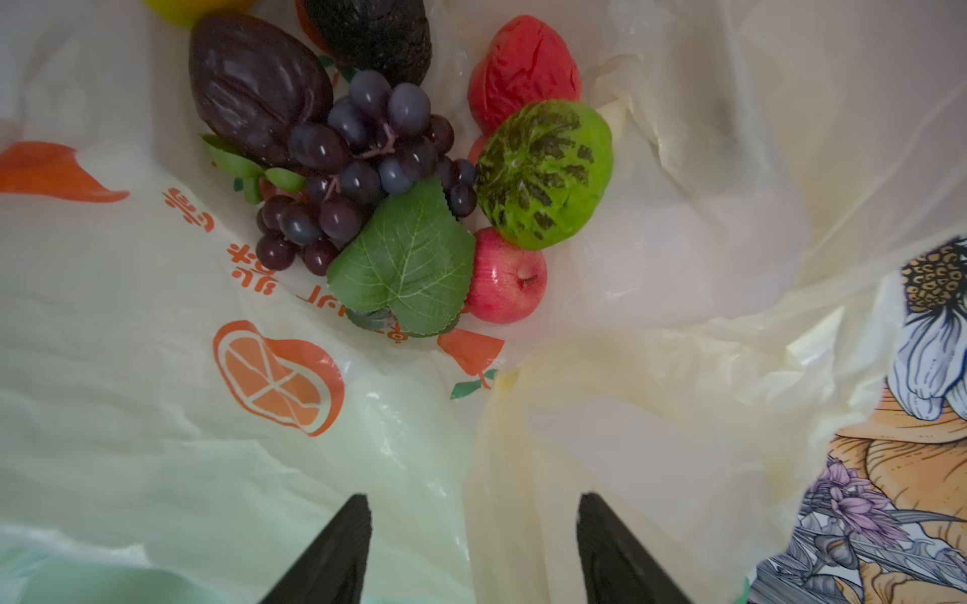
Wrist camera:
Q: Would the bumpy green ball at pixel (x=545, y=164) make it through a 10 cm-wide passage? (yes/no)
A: yes
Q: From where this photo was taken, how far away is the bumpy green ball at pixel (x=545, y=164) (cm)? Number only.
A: 15.9
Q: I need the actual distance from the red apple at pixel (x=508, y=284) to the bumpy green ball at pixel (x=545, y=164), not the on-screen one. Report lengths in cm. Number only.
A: 6.8
